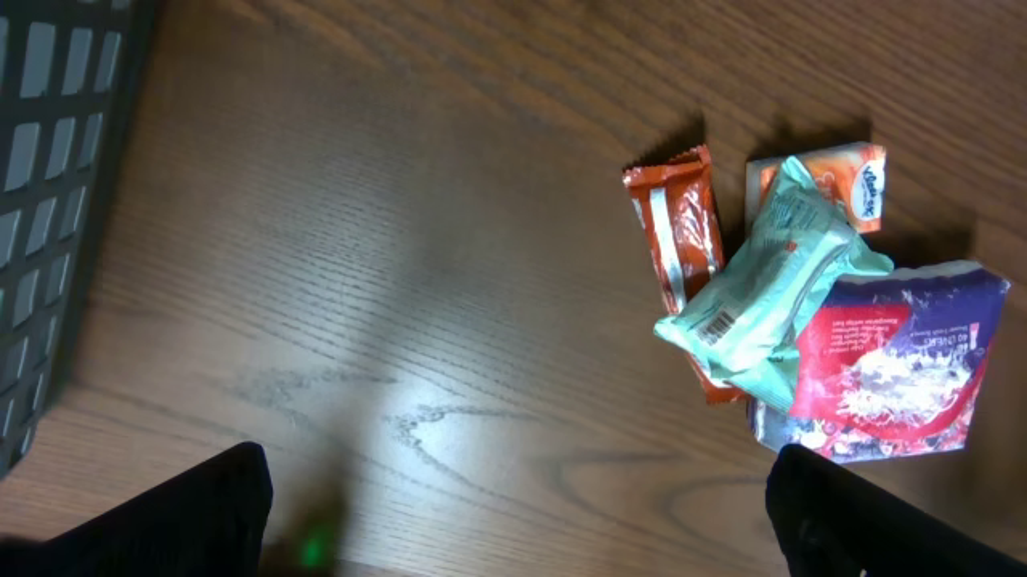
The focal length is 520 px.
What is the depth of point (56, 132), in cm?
22.4
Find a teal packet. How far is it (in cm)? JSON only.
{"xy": [755, 289], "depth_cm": 28.3}
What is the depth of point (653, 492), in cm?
40.3
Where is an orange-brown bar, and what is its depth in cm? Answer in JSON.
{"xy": [677, 226], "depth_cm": 31.0}
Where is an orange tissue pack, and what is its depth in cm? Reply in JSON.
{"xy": [843, 173], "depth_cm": 29.3}
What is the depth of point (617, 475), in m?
0.395
